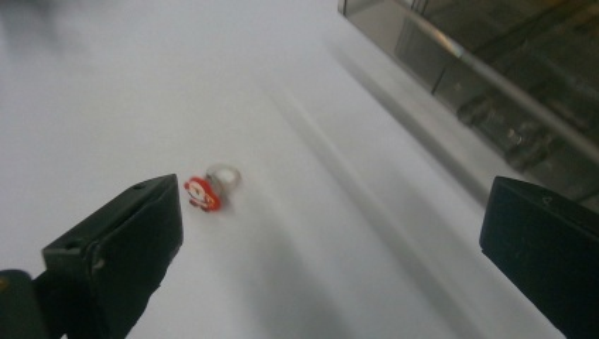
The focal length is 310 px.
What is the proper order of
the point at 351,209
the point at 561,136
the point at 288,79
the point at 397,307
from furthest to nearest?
the point at 288,79
the point at 351,209
the point at 397,307
the point at 561,136

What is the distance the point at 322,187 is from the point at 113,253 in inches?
5.97

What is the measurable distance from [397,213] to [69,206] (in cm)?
21.0

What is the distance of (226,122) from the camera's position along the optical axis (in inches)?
8.99

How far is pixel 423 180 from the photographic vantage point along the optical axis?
8.05 inches

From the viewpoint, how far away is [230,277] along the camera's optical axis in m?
0.175

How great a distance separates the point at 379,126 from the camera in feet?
0.742

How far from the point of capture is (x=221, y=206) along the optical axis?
0.196 metres

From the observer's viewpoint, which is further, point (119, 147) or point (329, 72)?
point (329, 72)

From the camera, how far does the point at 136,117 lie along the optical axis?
23.0 centimetres

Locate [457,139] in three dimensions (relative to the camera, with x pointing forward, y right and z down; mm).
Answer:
(221, 115, -23)

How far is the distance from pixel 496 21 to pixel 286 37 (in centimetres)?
16.2

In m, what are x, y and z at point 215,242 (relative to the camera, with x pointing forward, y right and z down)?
(0.185, -0.050, 0.043)

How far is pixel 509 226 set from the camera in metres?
0.079

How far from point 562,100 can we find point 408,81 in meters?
0.104

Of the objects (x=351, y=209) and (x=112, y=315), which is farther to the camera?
(x=351, y=209)

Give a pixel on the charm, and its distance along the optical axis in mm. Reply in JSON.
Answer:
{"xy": [209, 187], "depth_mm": 178}

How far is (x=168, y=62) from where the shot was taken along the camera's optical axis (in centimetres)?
25.9
